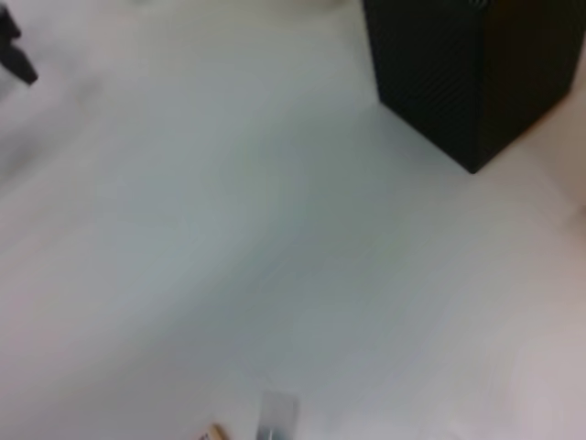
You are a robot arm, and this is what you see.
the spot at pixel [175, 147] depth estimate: 34 centimeters
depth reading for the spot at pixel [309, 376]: 26 centimeters
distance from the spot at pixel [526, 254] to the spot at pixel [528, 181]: 4 centimeters
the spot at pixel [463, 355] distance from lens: 25 centimeters
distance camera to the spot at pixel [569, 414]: 23 centimeters
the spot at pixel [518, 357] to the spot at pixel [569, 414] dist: 3 centimeters
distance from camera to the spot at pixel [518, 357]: 24 centimeters
